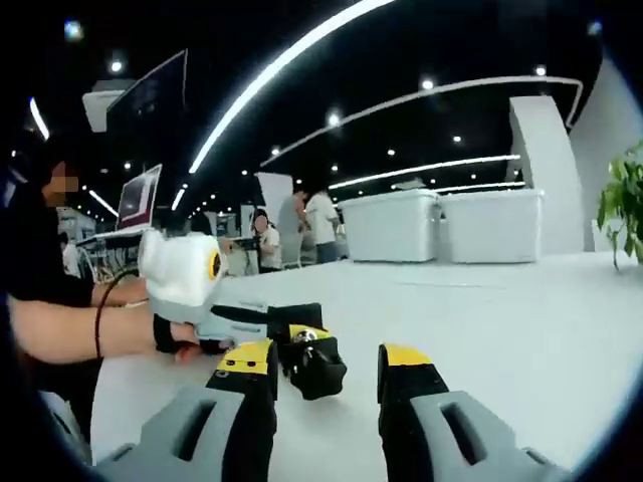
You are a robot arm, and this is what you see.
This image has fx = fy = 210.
what depth is the point at [184, 123] at
(Unit: m) Answer in a sentence.
Answer: I'd estimate 2.39 m.
Which sits in front relative to the camera, the point at [354, 272] or the point at [380, 101]? Answer in a sentence.
Answer: Pretty sure it's the point at [354, 272].
Which one's further back, the point at [256, 131] or the point at [362, 106]? Answer in a sentence.
Answer: That's the point at [256, 131].
how far the point at [354, 272] from the point at [380, 101]
(Unit: m) Tell me briefly.
Answer: About 3.09 m apart.
